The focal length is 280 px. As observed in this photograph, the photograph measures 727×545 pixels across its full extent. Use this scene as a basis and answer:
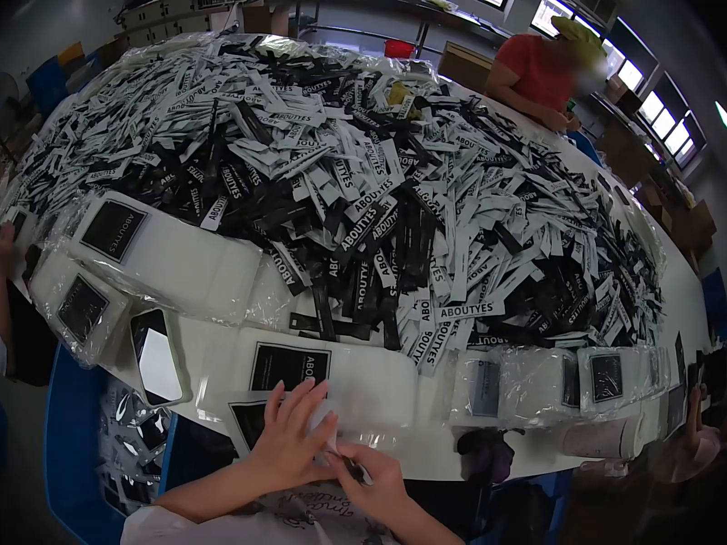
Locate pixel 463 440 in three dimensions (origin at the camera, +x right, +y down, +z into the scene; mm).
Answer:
(162, 262, 360)

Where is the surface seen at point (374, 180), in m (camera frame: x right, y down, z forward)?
(0.019, -0.150, 0.436)

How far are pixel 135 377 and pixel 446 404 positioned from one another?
0.490m

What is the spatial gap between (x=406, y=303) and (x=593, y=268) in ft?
1.284

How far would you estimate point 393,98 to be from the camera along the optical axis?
559mm

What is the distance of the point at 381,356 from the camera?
0.358 meters

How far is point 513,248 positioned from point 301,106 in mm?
473

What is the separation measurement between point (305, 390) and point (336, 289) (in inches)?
7.11

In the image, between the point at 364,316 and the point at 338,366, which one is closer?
the point at 338,366

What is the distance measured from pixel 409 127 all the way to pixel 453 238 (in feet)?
0.929

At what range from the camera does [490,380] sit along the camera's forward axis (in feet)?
1.227

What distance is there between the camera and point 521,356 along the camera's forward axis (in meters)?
0.366

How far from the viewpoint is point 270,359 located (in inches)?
13.51

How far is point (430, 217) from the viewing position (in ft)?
1.444

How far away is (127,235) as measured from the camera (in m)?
0.283

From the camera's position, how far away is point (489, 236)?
17.81 inches

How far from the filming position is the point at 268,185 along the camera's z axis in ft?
1.285

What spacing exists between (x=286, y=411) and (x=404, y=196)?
14.39 inches

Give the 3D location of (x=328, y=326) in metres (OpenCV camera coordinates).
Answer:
(-0.050, 0.078, 0.395)
